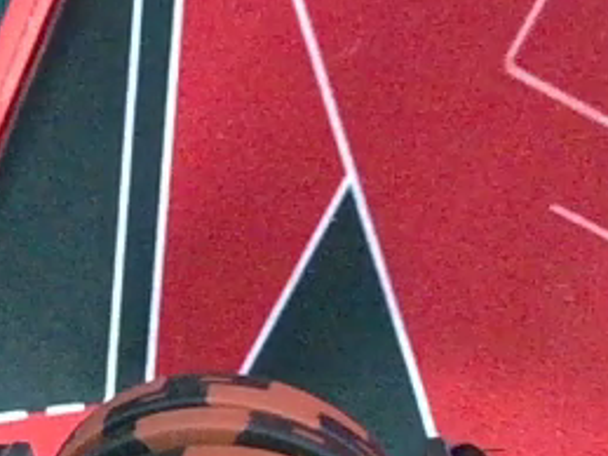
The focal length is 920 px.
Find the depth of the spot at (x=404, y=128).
0.117 m
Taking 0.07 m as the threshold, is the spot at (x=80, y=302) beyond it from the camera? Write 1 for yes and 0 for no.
1
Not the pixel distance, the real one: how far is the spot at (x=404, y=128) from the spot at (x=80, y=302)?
0.047 m
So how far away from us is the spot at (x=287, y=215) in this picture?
0.117 m
